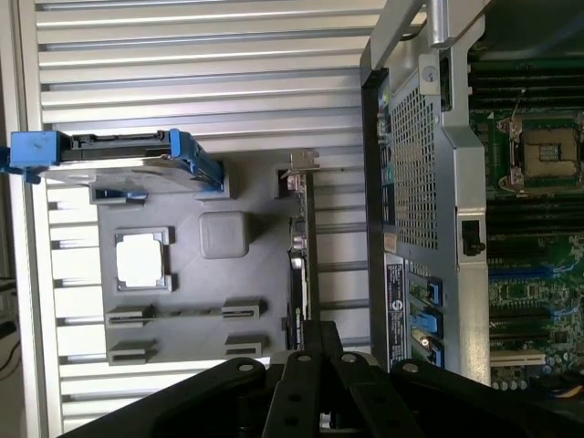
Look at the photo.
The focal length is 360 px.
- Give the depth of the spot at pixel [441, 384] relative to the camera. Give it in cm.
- About 9.3 cm.
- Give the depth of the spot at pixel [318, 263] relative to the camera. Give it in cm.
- About 36.8 cm.
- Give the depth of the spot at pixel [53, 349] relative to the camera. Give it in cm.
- About 36.6 cm.
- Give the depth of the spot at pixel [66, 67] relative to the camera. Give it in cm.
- About 36.5 cm.
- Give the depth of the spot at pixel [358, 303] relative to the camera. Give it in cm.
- About 36.6 cm.
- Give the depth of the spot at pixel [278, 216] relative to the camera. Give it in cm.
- About 35.8 cm.
